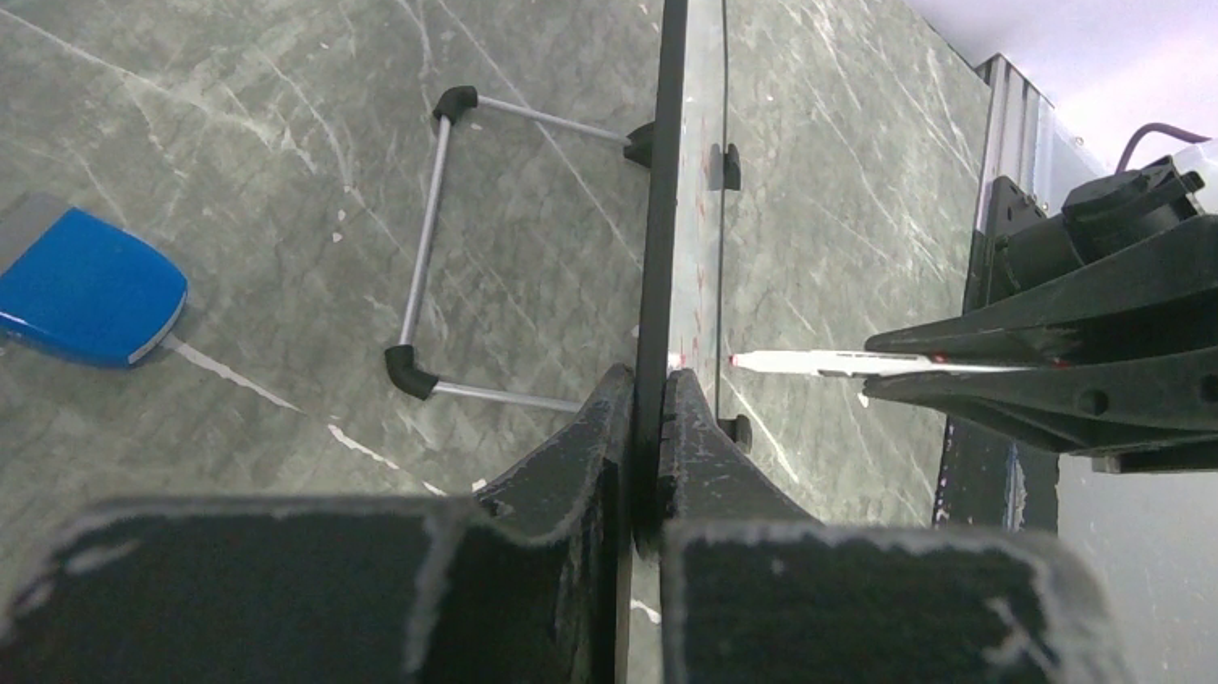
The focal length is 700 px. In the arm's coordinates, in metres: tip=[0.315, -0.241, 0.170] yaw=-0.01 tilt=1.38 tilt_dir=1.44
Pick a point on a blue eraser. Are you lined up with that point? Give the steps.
Blue eraser: pixel (93, 288)
Where the gripper would land if lowered vertically: (448, 499)
Error right in the image ~ -0.129 m
Error up in the image ~ 0.050 m
Image right, in the arm's axes = (cos(yaw), sin(yaw)) = (cos(-0.01), sin(-0.01)) = (1.000, -0.010)
Image up, in the arm's axes = (-sin(yaw), cos(yaw)) = (0.010, 1.000)
Move = error right * image right + error up * image up = -0.129 * (1.000, -0.010) + 0.050 * (0.010, 1.000) = (-0.129, 0.051) m
Goal = tip + move = (0.315, -0.241) + (-0.129, 0.051) = (0.186, -0.190) m
Length of the move = sqrt((-0.129)**2 + 0.051**2) = 0.139 m
Lined up (within 0.02 m)? 0.139 >= 0.02, so no
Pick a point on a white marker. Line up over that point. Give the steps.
White marker: pixel (773, 361)
Where the gripper would land if lowered vertically: (448, 499)
Error right in the image ~ 0.090 m
Error up in the image ~ 0.046 m
Image right, in the arm's axes = (cos(yaw), sin(yaw)) = (cos(-0.01), sin(-0.01)) = (1.000, -0.010)
Image up, in the arm's axes = (-sin(yaw), cos(yaw)) = (0.010, 1.000)
Move = error right * image right + error up * image up = 0.090 * (1.000, -0.010) + 0.046 * (0.010, 1.000) = (0.090, 0.045) m
Goal = tip + move = (0.315, -0.241) + (0.090, 0.045) = (0.405, -0.196) m
Length of the move = sqrt(0.090**2 + 0.045**2) = 0.101 m
Lined up already (within 0.02 m)? 0.101 >= 0.02, so no
